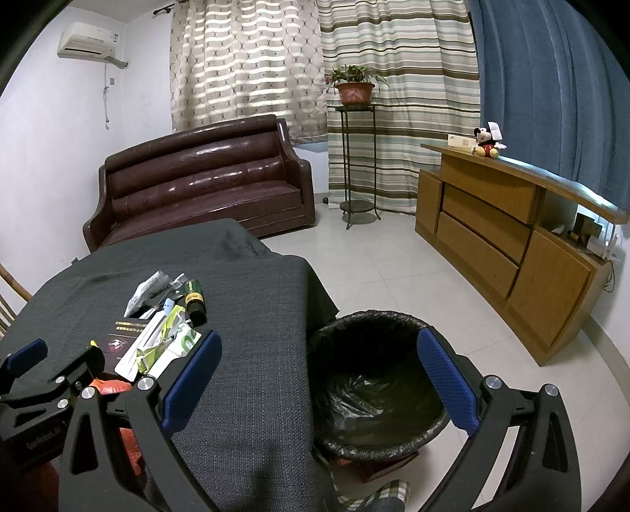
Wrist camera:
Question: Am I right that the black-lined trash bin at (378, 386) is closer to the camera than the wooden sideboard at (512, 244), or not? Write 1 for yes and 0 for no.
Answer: 1

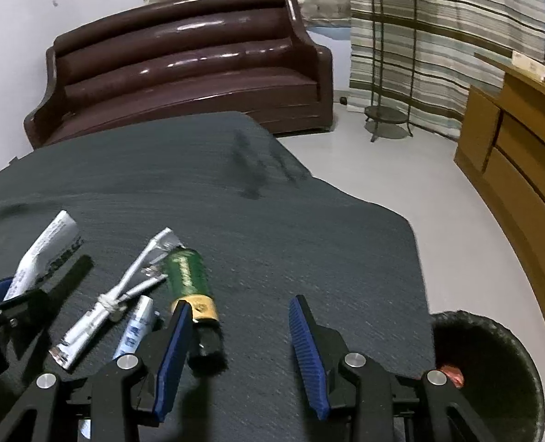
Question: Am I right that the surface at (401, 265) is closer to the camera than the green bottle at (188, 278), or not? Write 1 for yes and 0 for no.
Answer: 0

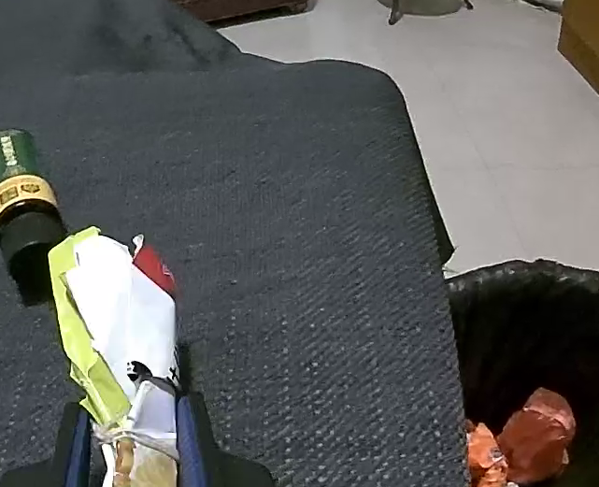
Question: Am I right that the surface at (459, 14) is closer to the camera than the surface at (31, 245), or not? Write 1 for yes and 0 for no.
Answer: 0

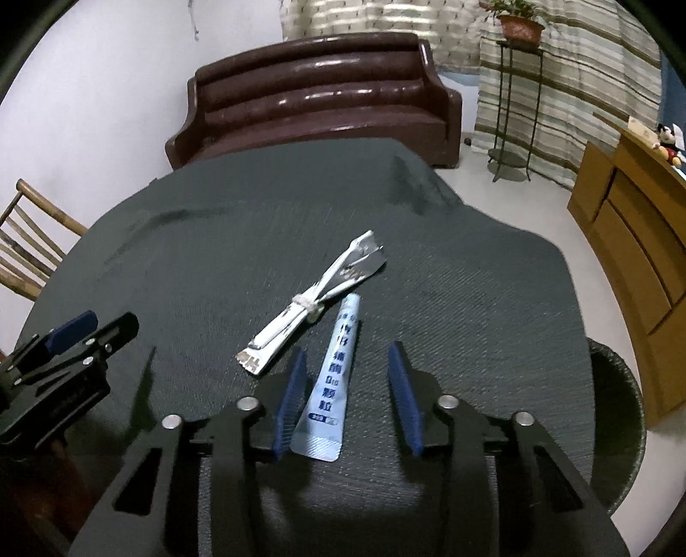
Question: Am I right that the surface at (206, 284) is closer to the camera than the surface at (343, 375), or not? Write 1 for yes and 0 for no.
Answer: 0

